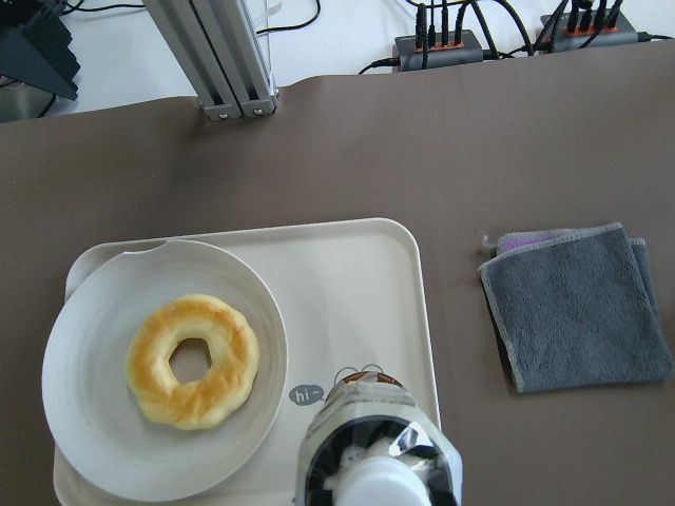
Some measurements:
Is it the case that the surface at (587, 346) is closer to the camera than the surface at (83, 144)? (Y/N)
Y
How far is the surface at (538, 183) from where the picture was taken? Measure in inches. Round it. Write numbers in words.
seventeen inches
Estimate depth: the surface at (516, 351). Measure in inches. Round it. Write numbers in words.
fifteen inches
